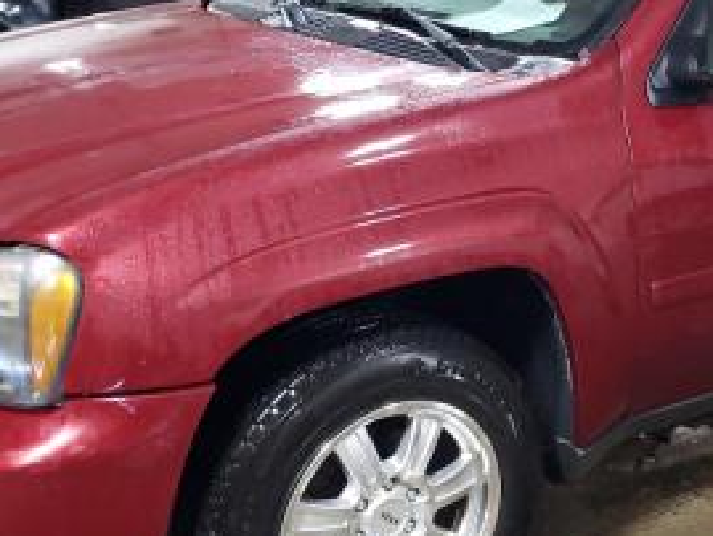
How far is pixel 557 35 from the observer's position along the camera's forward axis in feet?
8.32

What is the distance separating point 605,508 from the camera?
321 centimetres

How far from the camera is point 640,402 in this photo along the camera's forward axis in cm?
268

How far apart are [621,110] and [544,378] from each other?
0.56 m

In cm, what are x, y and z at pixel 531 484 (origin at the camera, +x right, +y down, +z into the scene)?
(35, 43, 255)

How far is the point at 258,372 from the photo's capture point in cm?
230

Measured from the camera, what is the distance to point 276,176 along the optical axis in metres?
2.16

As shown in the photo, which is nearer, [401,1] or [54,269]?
[54,269]

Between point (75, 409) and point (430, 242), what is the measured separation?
64 centimetres

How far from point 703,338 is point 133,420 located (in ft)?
4.09

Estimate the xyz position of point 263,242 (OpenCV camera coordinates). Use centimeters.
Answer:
(-15, -4, 212)

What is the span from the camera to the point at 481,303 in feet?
8.45

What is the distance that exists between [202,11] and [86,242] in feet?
4.53

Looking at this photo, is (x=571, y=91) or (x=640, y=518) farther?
(x=640, y=518)

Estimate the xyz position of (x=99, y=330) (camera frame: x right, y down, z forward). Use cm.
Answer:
(-39, 9, 205)

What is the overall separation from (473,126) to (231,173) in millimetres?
460

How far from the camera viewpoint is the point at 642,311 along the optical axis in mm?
2556

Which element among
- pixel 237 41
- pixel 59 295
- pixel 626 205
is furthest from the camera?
pixel 237 41

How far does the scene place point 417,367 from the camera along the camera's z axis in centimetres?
232

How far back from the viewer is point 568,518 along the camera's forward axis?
316cm

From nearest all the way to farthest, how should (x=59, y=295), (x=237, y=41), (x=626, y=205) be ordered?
(x=59, y=295) → (x=626, y=205) → (x=237, y=41)

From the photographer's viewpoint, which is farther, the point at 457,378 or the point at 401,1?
the point at 401,1

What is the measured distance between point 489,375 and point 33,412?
81 cm
